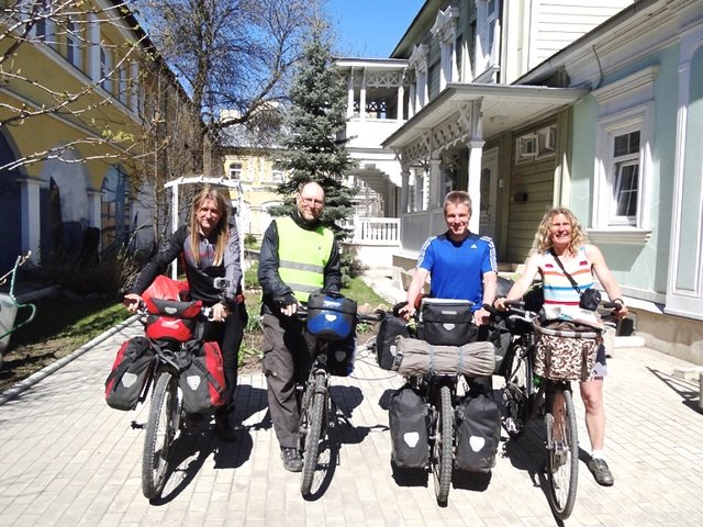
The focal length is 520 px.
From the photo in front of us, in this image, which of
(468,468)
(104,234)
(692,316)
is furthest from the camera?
(104,234)

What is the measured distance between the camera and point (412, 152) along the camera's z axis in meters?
15.3

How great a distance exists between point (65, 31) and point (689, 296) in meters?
7.81

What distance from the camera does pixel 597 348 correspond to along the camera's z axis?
3172mm

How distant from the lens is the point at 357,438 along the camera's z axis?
170 inches

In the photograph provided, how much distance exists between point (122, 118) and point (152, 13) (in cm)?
346

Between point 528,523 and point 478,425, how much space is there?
0.62m

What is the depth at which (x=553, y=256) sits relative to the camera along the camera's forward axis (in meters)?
3.62

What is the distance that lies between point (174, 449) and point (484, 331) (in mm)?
2474

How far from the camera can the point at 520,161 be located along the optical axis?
11844 millimetres

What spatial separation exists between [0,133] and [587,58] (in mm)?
11549

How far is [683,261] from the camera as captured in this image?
6621 millimetres

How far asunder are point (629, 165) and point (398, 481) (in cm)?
685

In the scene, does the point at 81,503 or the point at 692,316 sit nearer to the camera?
the point at 81,503

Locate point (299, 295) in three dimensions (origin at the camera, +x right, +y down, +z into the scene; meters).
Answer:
(-0.36, 0.23, 3.66)

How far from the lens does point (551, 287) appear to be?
3.55 metres

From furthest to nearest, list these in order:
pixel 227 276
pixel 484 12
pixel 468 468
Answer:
pixel 484 12
pixel 227 276
pixel 468 468

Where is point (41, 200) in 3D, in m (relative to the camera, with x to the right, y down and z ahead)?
(-7.58, -1.54, 12.83)

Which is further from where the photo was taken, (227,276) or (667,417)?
(667,417)

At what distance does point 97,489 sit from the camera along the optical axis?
337 centimetres

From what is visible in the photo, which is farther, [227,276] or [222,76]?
[222,76]

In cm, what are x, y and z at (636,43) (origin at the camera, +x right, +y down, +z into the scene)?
(422, -326, 777)

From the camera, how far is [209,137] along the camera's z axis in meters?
19.1
